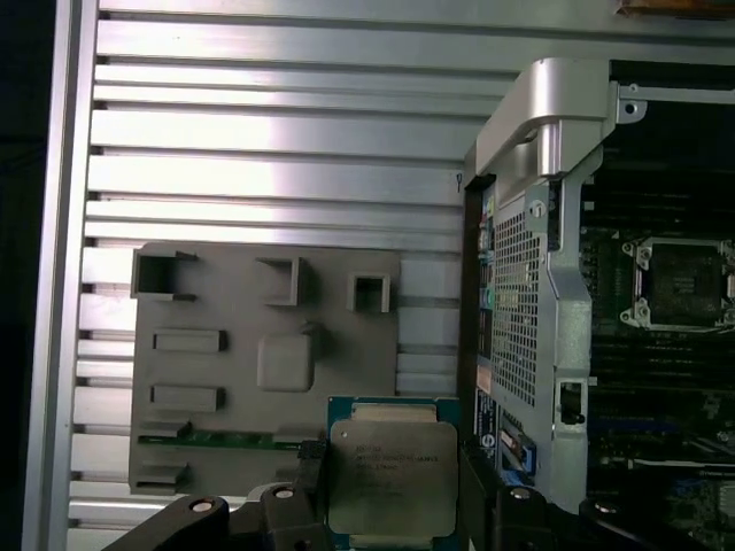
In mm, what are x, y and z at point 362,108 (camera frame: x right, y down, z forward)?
(-3, -149, 394)

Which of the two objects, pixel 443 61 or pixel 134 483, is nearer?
pixel 134 483

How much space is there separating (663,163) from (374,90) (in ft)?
0.788

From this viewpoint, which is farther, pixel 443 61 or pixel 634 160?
pixel 443 61

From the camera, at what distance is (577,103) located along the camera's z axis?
0.220 metres

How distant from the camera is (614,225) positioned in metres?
0.367

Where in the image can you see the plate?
[231, 380]

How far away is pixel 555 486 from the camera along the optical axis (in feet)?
0.703

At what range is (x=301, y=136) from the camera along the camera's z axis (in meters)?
0.393

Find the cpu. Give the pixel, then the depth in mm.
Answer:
[391,480], 150 mm

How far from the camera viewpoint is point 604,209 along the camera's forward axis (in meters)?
0.366

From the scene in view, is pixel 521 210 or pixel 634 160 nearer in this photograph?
pixel 521 210

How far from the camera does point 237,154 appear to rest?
393mm

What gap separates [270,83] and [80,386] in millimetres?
308

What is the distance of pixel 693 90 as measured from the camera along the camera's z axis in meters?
0.220

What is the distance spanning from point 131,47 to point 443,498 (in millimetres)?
436

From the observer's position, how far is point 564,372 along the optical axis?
216 millimetres

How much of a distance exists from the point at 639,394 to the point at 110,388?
43.8 centimetres

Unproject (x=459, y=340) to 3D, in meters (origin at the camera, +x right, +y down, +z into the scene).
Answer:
(0.077, 0.049, 0.370)
